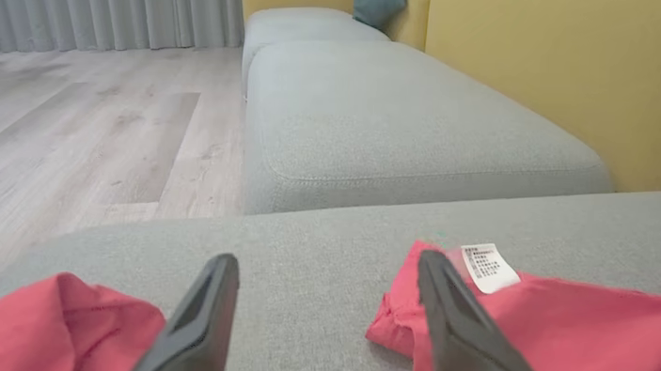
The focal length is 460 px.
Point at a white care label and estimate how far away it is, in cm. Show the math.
Pixel: (490, 270)
Opposite edges: (478, 244), (501, 289)
Apparent span = √((501 - 478)² + (289 - 244)²) = 51 px
Physical span ≈ 3.1 cm
Depth = focal length · physical span / apparent span = 460 · 3.1 / 51 = 28.0 cm
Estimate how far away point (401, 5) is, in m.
1.725
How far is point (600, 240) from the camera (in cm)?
40.1
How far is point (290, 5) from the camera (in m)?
2.626
